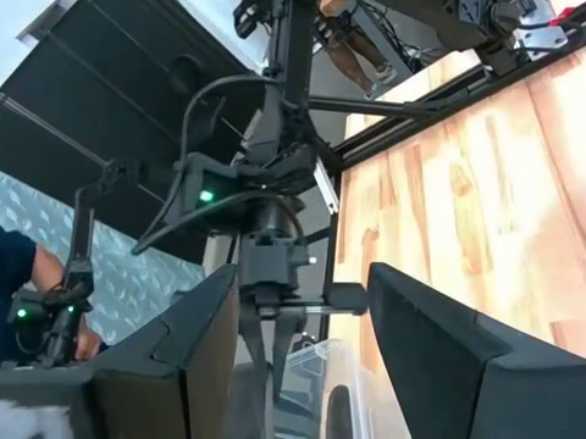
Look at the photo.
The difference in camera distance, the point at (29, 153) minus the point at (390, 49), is 0.68m.
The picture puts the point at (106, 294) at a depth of 2.18m.
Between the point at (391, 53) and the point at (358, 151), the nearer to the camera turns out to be the point at (358, 151).
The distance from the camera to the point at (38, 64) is 2.49m.
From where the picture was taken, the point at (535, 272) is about 0.49m away.
